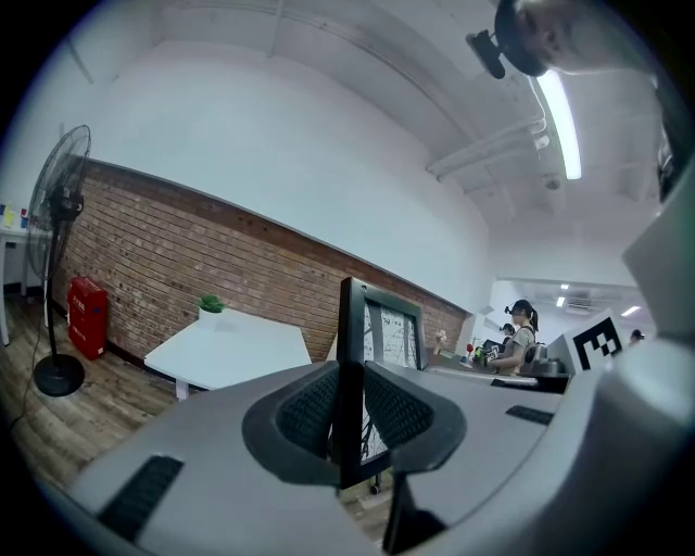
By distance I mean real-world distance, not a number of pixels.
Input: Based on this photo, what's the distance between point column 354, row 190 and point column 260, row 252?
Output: Roughly 34.1 inches.
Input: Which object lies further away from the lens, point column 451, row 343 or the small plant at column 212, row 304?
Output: Point column 451, row 343.
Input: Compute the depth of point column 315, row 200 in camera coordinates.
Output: Roughly 43.2 inches.
